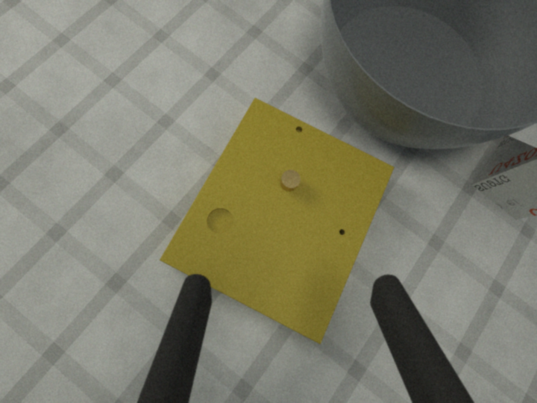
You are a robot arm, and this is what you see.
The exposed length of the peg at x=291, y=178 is 1 centimetre.
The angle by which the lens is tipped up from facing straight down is 14 degrees.
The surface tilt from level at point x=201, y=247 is 0 degrees.
